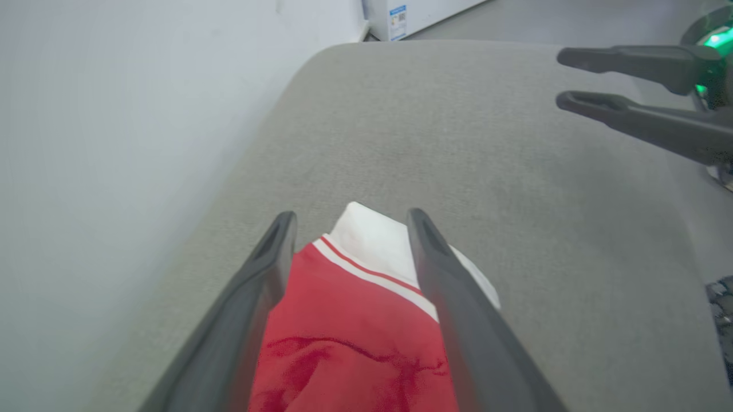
**Camera distance of the spot at (x=325, y=191)?**
0.313 m.

**Camera distance of the spot at (x=280, y=88)?**
0.650 m.

**Camera distance of the spot at (x=662, y=392)?**
0.182 m.

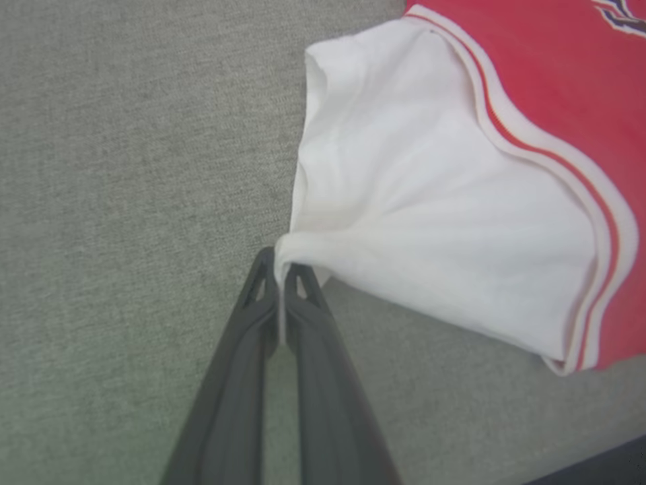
**Camera distance of the spot at (x=9, y=201)?**
0.118 m.

**Camera distance of the spot at (x=607, y=117)?**
0.135 m.

**Camera distance of the spot at (x=142, y=121)?**
0.129 m.

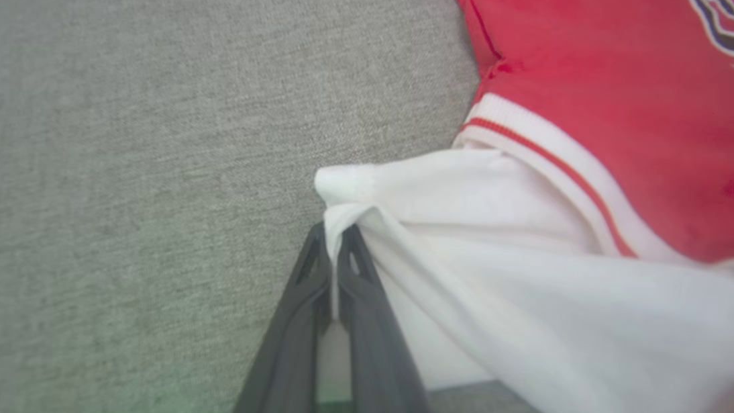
**Camera distance of the spot at (x=293, y=332)?**
0.065 m.

**Camera distance of the spot at (x=448, y=164)?**
0.095 m.

**Camera distance of the spot at (x=606, y=293)?**
0.083 m.

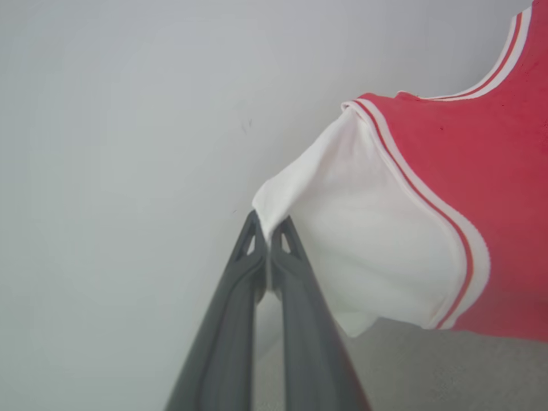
**Camera distance of the spot at (x=365, y=26)?**
0.387 m.

**Camera distance of the spot at (x=34, y=55)?**
0.278 m.

**Camera distance of the spot at (x=11, y=56)?**
0.271 m.

